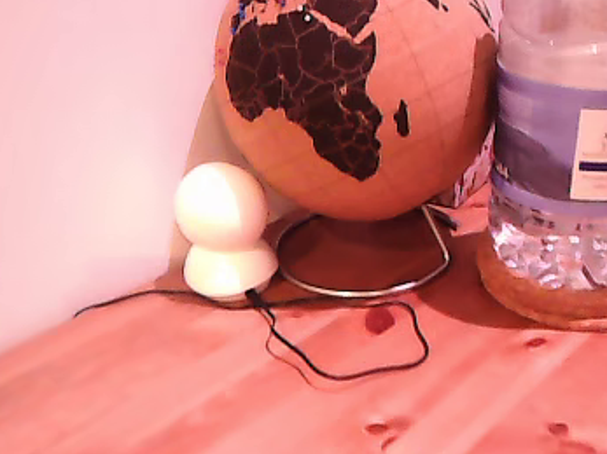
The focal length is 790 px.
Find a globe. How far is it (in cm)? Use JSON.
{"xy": [359, 63], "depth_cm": 59.3}
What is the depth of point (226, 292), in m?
0.70
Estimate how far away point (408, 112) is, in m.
0.61
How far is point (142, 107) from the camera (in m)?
0.67
